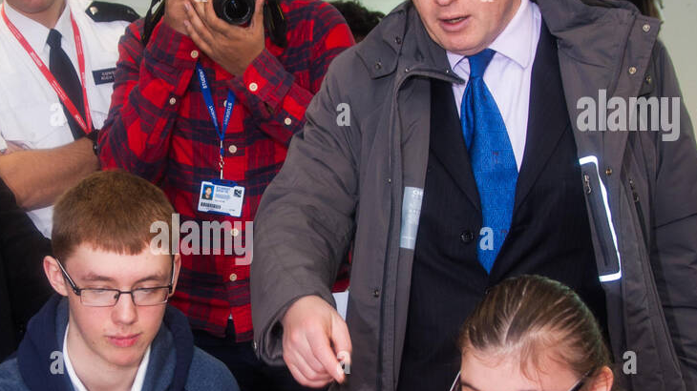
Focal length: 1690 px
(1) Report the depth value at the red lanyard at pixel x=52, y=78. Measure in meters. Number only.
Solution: 3.17
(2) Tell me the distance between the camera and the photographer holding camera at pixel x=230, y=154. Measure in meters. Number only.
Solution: 2.87
